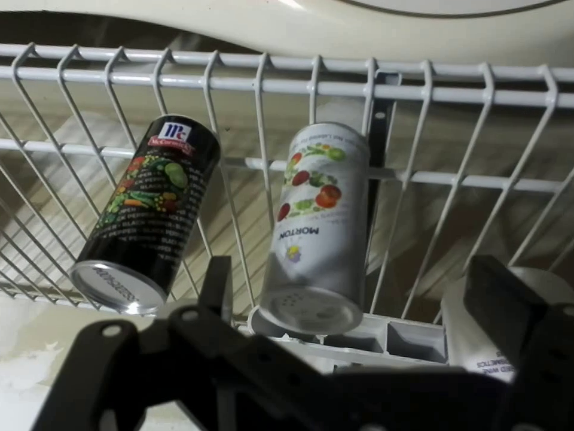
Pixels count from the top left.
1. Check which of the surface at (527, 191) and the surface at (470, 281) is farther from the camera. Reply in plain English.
Looks like the surface at (527, 191).
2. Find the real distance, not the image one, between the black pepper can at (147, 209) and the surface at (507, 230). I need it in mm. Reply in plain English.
About 206 millimetres, straight-line.
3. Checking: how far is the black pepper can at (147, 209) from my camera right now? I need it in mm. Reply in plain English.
Its depth is about 182 millimetres.
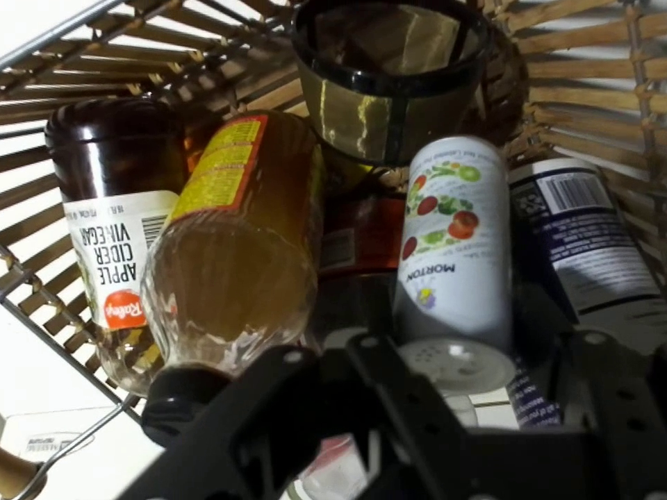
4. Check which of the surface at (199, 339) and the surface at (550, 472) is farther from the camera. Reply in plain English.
Looks like the surface at (199, 339).
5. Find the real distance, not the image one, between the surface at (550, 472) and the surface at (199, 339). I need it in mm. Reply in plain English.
About 130 millimetres, straight-line.
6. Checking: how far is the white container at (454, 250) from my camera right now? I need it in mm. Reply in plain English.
Its depth is about 165 millimetres.
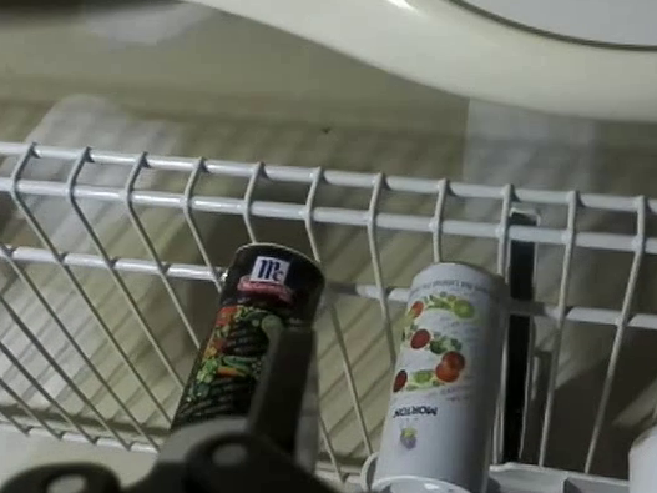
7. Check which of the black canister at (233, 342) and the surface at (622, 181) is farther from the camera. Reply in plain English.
Looks like the surface at (622, 181).
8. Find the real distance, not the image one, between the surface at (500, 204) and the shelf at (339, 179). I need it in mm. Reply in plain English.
About 65 millimetres, straight-line.
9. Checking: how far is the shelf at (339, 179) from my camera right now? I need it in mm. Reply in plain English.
Its depth is about 366 millimetres.
